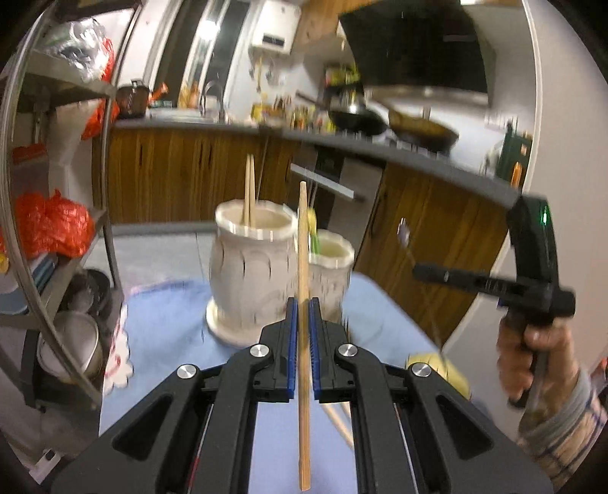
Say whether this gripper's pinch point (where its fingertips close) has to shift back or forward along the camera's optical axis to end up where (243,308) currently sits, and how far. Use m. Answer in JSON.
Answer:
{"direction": "forward", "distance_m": 0.090}

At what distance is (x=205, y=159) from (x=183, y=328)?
1.360 meters

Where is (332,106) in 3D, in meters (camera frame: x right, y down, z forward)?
(0.257, -1.179, 1.658)

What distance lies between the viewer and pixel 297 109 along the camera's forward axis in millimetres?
1625

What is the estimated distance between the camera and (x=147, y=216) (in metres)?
1.313

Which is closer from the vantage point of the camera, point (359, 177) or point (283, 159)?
point (359, 177)

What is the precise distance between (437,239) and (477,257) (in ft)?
0.394

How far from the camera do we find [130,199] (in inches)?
47.33

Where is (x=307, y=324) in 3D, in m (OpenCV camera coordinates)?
(0.003, 0.038, 0.115)

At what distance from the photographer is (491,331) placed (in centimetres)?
29.5

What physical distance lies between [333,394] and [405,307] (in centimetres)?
61.7

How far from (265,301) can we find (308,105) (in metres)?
1.874

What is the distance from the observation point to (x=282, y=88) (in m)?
1.740

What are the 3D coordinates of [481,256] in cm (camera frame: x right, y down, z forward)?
(39.8, 1.6, 40.6)

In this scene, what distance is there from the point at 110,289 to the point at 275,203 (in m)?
1.007

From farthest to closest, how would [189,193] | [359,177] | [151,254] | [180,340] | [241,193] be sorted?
[241,193]
[189,193]
[151,254]
[359,177]
[180,340]

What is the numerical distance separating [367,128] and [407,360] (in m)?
1.118

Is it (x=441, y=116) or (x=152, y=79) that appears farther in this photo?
(x=152, y=79)

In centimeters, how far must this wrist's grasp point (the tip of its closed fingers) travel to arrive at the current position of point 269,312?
11.3

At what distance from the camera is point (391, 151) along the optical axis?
1.915ft

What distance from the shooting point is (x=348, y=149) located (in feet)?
2.491

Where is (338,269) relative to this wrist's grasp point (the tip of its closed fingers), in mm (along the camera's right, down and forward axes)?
(42, -12, 124)

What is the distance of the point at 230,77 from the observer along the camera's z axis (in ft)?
5.195

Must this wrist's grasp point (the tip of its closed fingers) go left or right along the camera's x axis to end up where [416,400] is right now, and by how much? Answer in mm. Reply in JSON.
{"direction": "right", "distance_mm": 36}

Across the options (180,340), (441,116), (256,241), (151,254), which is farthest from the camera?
(151,254)

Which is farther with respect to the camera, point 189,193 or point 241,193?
point 241,193

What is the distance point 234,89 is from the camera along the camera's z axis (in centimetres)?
161.6
